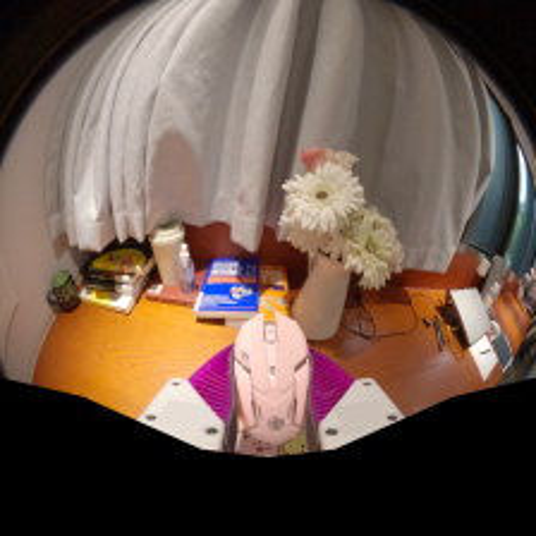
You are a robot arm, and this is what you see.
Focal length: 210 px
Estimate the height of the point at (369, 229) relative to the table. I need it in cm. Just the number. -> 29
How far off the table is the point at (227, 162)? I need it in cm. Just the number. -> 33
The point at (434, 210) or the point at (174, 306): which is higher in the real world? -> point at (434, 210)
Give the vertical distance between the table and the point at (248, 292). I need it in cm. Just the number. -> 6
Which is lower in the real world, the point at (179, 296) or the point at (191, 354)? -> point at (191, 354)
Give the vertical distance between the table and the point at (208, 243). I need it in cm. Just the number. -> 9
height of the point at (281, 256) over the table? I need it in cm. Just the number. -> 7
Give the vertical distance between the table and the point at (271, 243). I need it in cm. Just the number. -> 11
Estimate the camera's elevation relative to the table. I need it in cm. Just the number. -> 39
